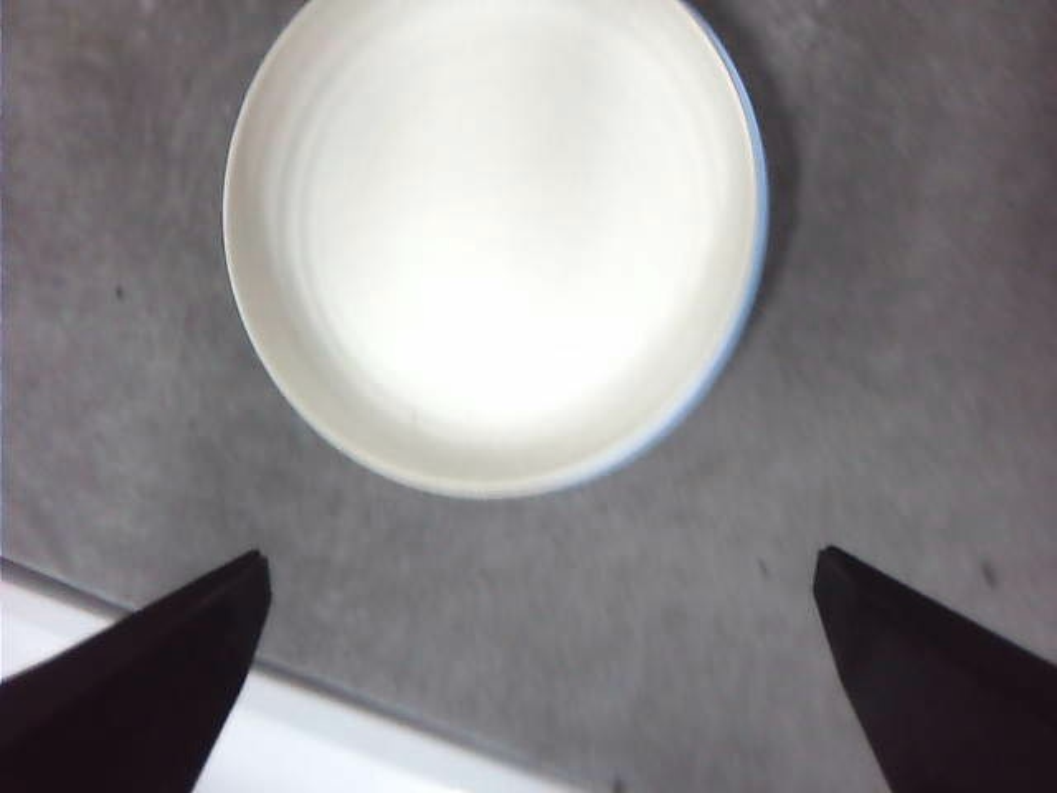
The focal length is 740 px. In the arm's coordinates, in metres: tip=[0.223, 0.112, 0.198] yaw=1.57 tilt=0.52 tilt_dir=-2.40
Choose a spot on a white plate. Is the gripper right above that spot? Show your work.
White plate: at (497, 202)
Spot straight below the gripper: (706, 475)
Gap right in the picture ≈ -0.081 m
Gap up in the picture ≈ 0.107 m
Picture right, in the arm's axes = (cos(yaw), sin(yaw)) = (cos(1.57), sin(1.57)) = (0.001, 1.000)
Picture up, in the arm's axes = (-sin(yaw), cos(yaw)) = (-1.000, 0.001)
Move = gap right × picture right + gap up × picture up = -0.081 × (0.001, 1.000) + 0.107 × (-1.000, 0.001) = (-0.107, -0.081) m
Goal = tip + move = (0.223, 0.112) + (-0.107, -0.081) = (0.116, 0.031) m
Distance to move = √((-0.107)² + (-0.081)²) = 0.134 m
Lined up (within 0.02 m)? 0.134 ≥ 0.02, so no
